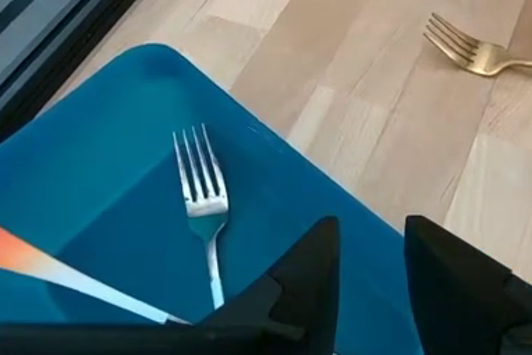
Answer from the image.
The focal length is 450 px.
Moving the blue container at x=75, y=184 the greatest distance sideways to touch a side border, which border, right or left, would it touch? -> Right
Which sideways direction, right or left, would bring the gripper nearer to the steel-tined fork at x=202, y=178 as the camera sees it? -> Left
